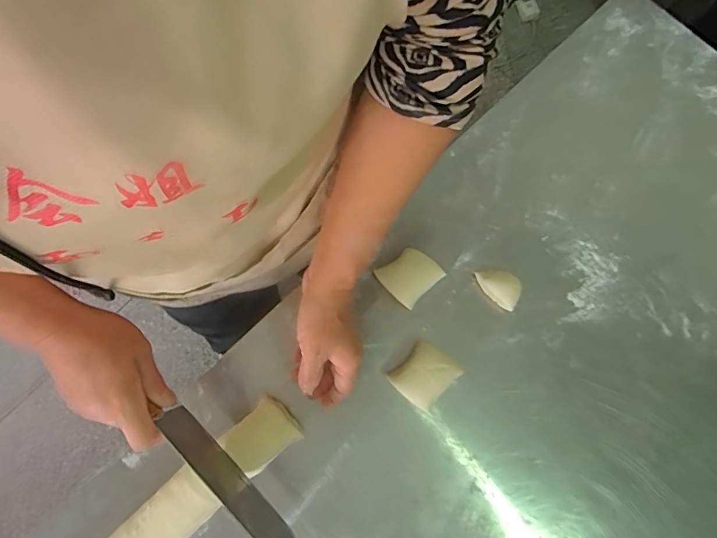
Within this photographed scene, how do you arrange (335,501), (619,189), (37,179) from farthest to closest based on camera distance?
(619,189) → (335,501) → (37,179)

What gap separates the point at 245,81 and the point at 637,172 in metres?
0.581

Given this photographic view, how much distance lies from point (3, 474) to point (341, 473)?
124.9 cm

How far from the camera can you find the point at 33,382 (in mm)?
1298

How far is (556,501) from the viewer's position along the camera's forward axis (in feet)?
1.660

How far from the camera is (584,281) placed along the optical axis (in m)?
0.556

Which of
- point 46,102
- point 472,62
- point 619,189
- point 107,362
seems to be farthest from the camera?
point 619,189

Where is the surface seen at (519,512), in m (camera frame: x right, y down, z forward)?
(0.176, 0.267, 0.501)

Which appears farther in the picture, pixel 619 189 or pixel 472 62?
pixel 619 189

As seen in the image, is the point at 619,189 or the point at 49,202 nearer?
the point at 49,202

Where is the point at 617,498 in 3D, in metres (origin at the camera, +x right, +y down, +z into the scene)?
(0.290, 0.256, 0.511)

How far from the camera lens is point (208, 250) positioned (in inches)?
12.42

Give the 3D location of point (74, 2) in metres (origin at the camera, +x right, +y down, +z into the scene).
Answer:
(-0.076, -0.071, 0.122)

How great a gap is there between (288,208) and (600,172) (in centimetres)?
43.5

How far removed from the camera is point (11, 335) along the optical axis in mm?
362

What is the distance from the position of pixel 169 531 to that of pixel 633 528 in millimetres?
498

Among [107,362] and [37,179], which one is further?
[107,362]

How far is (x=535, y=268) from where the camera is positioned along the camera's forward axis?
556 millimetres

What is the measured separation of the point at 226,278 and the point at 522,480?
0.391 m

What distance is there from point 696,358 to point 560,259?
0.636 feet

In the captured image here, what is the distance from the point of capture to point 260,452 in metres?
0.491

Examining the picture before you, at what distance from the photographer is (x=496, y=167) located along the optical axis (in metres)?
0.588

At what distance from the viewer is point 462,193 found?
579 mm
